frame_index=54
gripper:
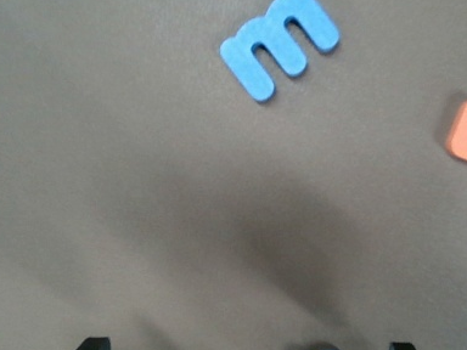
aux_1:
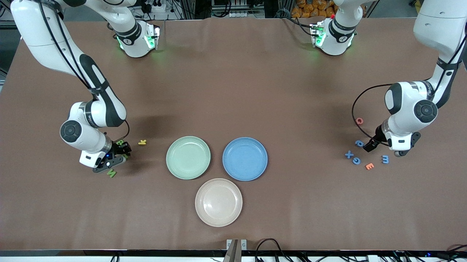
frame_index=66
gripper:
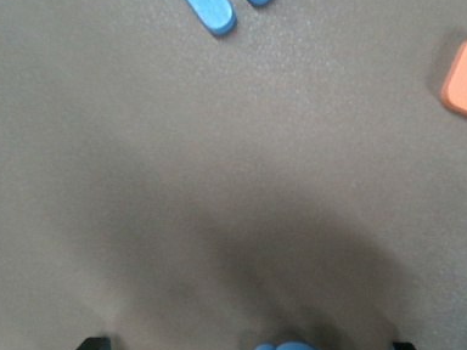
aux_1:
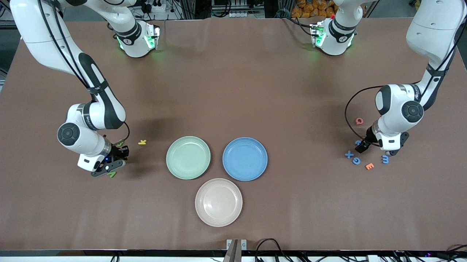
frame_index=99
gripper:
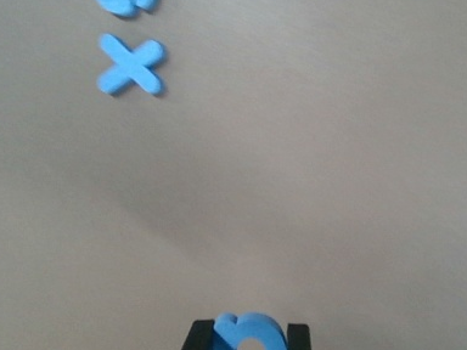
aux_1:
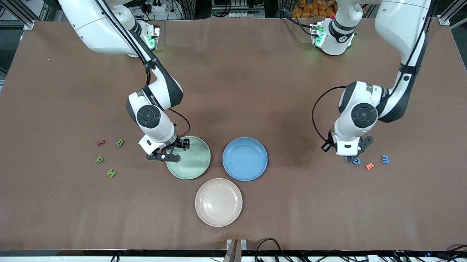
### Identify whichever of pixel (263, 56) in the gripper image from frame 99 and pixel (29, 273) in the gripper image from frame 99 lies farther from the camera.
pixel (29, 273) in the gripper image from frame 99

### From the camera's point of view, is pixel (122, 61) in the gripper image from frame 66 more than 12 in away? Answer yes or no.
no

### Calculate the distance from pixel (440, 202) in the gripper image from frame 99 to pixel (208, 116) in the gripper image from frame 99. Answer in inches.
4.8

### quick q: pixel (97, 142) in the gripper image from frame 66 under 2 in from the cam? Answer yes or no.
no

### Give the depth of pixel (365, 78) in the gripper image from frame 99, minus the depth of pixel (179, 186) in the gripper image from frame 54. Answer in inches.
1.8

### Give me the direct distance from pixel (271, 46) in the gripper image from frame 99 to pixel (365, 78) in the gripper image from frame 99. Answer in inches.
1.9

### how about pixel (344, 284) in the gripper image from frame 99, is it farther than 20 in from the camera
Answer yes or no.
no

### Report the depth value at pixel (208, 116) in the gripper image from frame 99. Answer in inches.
9.5

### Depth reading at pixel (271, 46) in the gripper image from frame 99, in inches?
9.1

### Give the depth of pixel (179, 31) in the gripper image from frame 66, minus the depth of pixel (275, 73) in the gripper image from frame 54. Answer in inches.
-1.1

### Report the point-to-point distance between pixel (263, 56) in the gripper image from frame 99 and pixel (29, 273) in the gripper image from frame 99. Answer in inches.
6.9

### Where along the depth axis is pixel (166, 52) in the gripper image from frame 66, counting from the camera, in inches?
5.6

